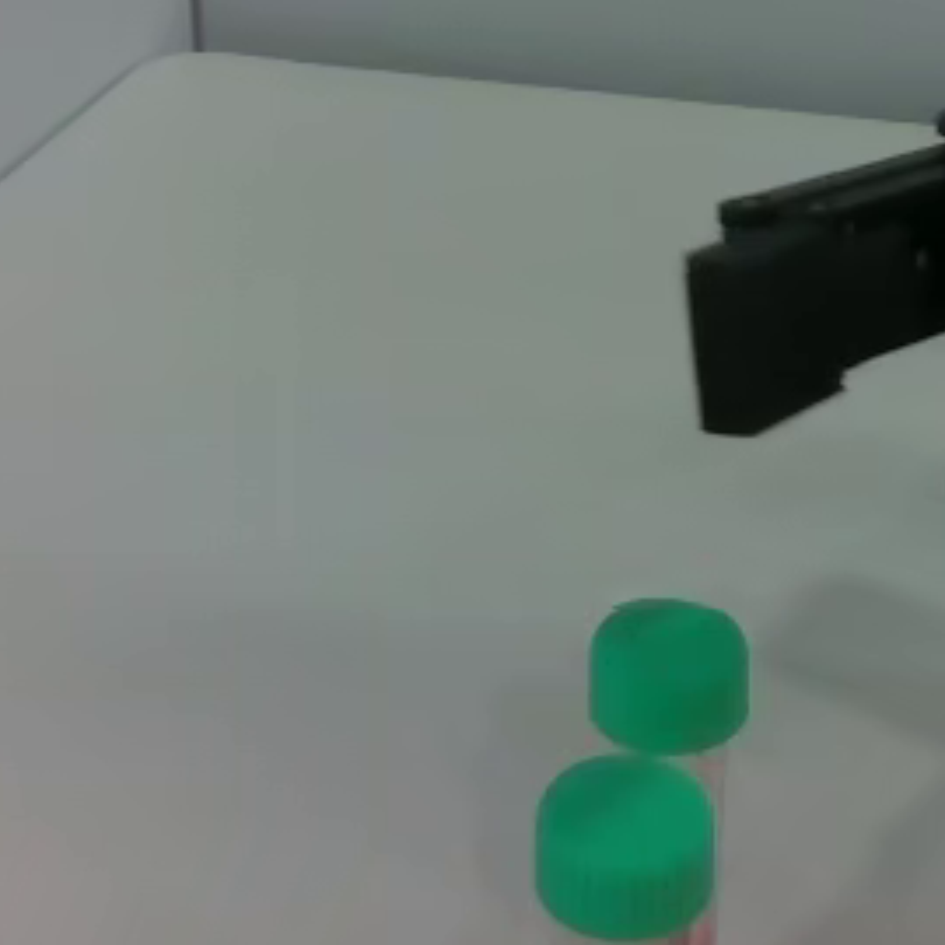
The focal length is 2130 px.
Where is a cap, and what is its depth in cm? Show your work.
Location: (624, 820)
Endpoints: (624, 757), (624, 939)
Span in pixels = 939 - 757 = 182 px
Actual span ≈ 2.2 cm
Depth = focal length × actual span / span in pixels = 2130 × 2.2 / 182 = 25.7 cm
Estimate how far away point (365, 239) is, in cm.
67.5
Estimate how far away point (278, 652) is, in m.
0.476
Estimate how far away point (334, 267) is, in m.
0.655
